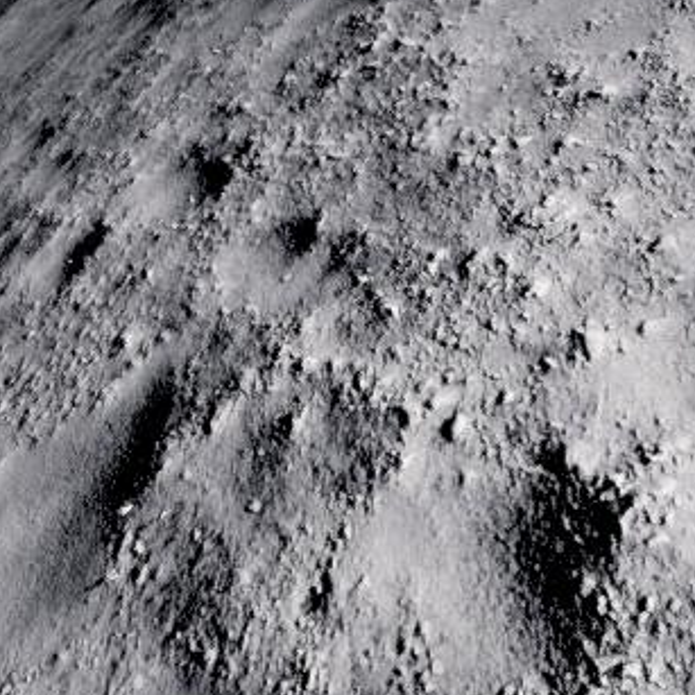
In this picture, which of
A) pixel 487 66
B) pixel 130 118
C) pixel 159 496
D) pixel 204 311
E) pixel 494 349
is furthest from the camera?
pixel 130 118

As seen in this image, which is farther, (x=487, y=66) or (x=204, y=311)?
(x=487, y=66)

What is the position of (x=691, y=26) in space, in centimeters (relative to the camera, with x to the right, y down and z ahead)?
(157, -143, 340)

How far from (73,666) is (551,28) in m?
3.75

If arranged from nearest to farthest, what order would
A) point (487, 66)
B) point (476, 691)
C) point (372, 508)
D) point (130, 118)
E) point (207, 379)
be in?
point (476, 691)
point (372, 508)
point (207, 379)
point (487, 66)
point (130, 118)

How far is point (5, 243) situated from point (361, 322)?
420 centimetres

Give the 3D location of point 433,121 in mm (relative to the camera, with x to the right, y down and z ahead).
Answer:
(460, -1150, 3927)

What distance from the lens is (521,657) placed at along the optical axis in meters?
1.78

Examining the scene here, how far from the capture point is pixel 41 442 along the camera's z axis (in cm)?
362

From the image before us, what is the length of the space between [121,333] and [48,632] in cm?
176

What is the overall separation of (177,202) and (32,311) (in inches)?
45.6

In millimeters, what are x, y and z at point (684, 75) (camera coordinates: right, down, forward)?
(1449, -1139, 3186)

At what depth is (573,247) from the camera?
277cm

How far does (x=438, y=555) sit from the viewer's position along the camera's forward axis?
82.9 inches

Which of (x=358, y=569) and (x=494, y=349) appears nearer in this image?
(x=358, y=569)

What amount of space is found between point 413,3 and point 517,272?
122 inches

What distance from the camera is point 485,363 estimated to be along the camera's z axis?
8.39 ft

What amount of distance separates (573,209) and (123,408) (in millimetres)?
2194

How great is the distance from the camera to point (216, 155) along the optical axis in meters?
5.12

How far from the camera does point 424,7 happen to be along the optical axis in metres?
5.03

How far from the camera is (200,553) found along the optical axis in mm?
2568

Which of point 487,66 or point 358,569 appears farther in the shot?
point 487,66

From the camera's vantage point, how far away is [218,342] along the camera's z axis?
3454 millimetres
